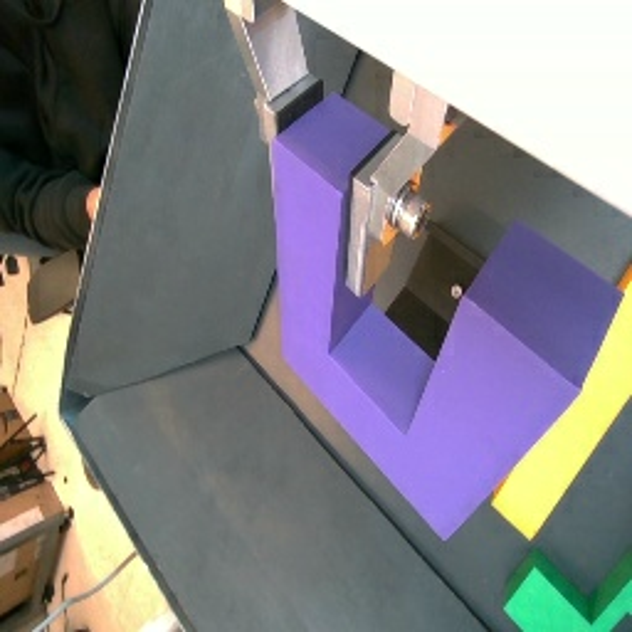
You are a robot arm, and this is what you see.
Q: Which one is more distant from the lens: point column 146, row 522 or point column 462, row 304?
A: point column 146, row 522
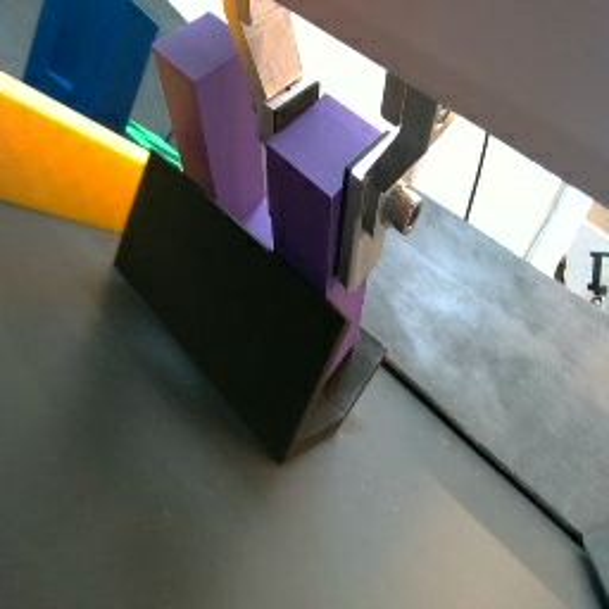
Q: Which one is more distant from the lens: point column 127, row 110 or point column 186, row 553?
A: point column 127, row 110
